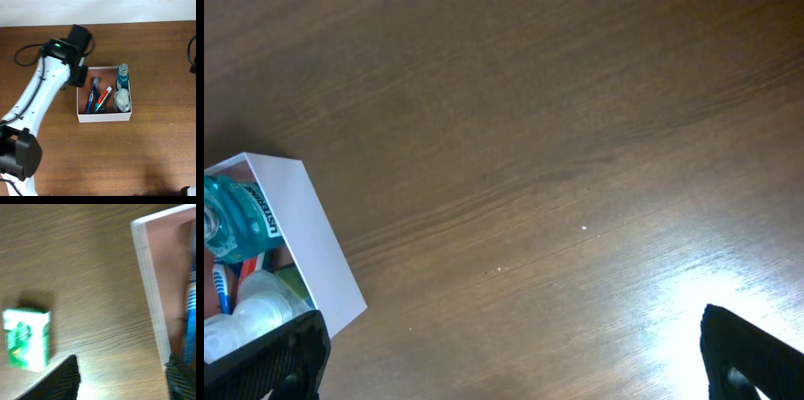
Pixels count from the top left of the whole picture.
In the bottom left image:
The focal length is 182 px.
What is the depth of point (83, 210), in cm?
23.1
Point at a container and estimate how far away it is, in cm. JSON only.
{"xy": [149, 310], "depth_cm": 24.7}
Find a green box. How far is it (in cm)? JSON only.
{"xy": [27, 338], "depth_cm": 24.5}
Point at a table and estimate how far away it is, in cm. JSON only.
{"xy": [57, 255], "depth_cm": 24.8}
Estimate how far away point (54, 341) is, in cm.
27.7
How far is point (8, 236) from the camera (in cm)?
25.1
